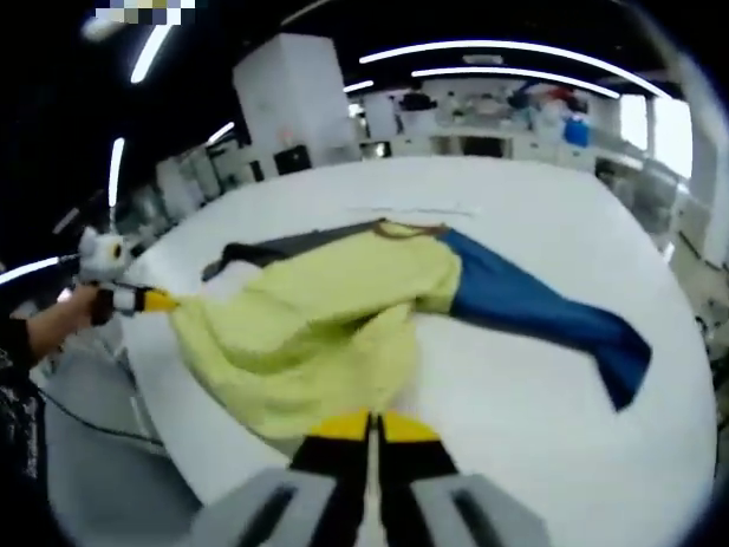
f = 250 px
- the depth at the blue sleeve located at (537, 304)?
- ~225 millimetres.
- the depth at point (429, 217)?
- ~463 millimetres.
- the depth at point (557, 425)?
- ~125 millimetres.
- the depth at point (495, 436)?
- ~140 millimetres.
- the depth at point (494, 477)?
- ~113 millimetres.
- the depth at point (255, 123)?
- ~2606 millimetres.
